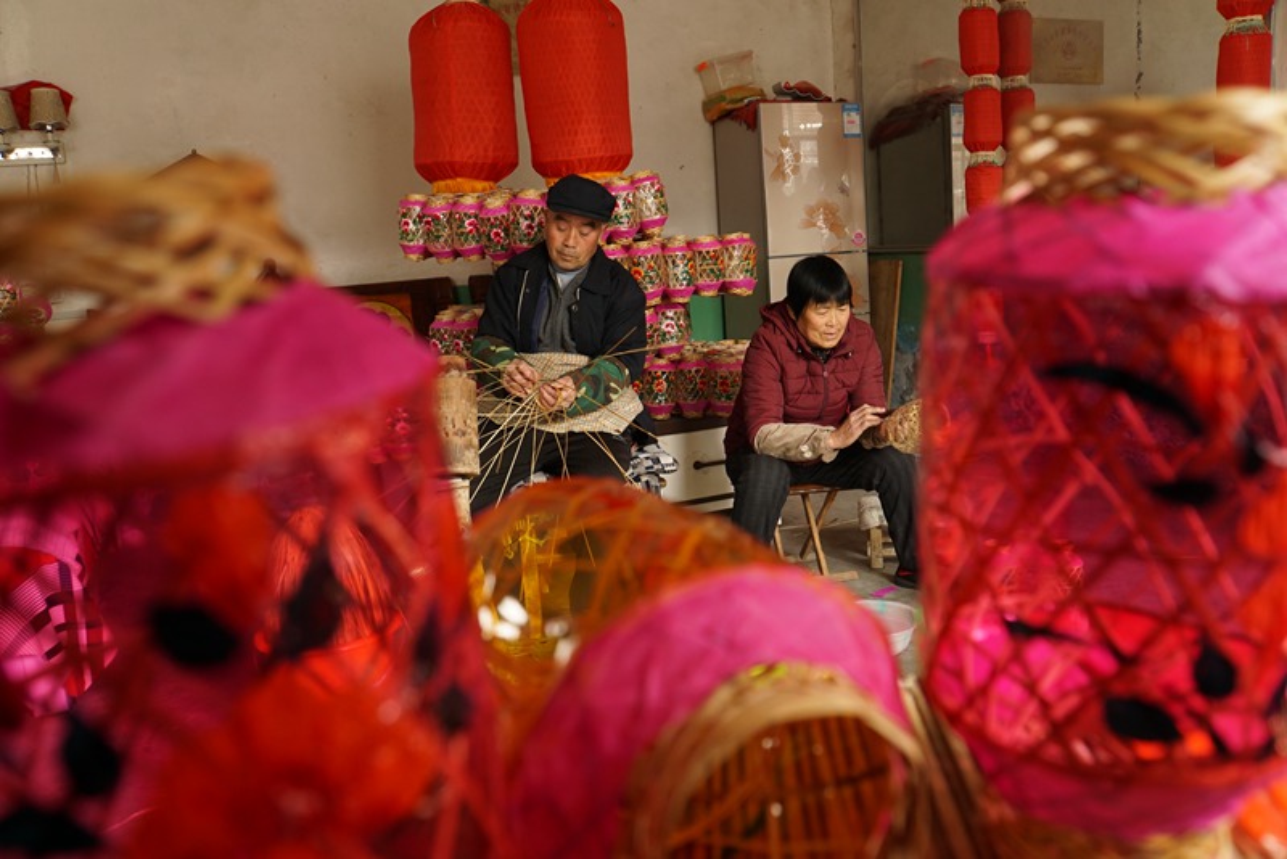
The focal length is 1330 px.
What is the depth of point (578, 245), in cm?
374.1
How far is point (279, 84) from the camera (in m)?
5.011
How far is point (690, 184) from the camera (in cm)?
572.3
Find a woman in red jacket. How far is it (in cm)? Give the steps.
Pixel: (814, 411)
Endpoints: (792, 269), (895, 581)
Apparent size = √((895 − 792)² + (581 − 269)²) = 329 px
Physical size ≈ 93.1 cm
Distance = focal length × physical size ÷ apparent size = 1330 × 93.1 ÷ 329 = 376.4 cm
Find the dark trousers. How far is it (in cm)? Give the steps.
Pixel: (835, 473)
Endpoints: (732, 483), (914, 496)
Apparent size = √((914 − 732)² + (496 − 483)²) = 182 px
Physical size ≈ 51.0 cm
Distance = focal length × physical size ÷ apparent size = 1330 × 51.0 ÷ 182 = 372.7 cm
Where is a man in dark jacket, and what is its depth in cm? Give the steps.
Pixel: (560, 353)
Endpoints: (493, 504), (586, 179)
Apparent size = √((586 − 493)² + (504 − 179)²) = 338 px
Physical size ≈ 93.9 cm
Distance = focal length × physical size ÷ apparent size = 1330 × 93.9 ÷ 338 = 369.5 cm
